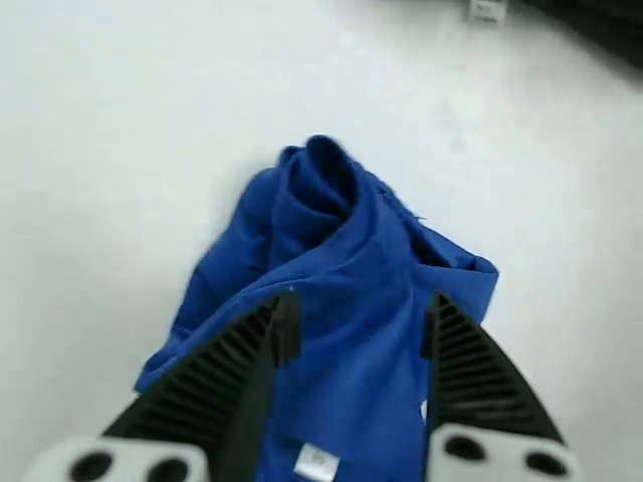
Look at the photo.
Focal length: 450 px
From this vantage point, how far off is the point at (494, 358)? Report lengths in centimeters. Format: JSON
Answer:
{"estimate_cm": 9.8}
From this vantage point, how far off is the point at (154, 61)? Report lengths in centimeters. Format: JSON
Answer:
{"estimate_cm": 19.5}
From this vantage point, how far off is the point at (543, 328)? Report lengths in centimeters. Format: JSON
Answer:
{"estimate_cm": 20.9}
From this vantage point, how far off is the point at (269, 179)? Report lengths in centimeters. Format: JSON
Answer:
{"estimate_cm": 19.0}
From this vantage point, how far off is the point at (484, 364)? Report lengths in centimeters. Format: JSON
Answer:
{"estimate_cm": 9.7}
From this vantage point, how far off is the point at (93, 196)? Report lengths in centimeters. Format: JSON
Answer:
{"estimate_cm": 21.3}
